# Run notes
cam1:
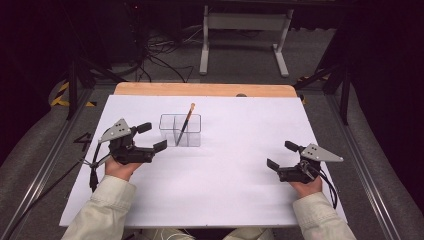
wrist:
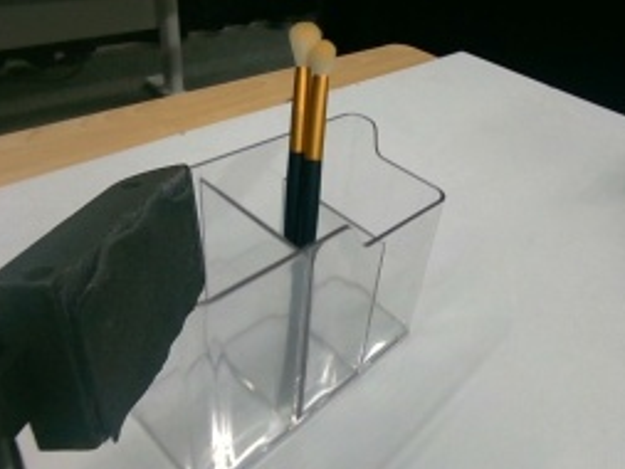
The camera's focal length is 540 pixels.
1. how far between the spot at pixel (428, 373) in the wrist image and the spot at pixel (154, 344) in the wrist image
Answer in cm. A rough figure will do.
20
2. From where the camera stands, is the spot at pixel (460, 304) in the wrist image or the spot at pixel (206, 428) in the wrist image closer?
spot at pixel (206, 428) in the wrist image
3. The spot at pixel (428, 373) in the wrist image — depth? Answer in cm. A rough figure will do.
26
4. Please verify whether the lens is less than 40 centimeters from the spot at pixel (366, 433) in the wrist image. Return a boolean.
true
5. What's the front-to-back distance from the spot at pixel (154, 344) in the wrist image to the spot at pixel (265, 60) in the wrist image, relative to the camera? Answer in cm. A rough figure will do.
222
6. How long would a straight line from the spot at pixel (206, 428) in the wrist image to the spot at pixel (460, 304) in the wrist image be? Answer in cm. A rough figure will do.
17
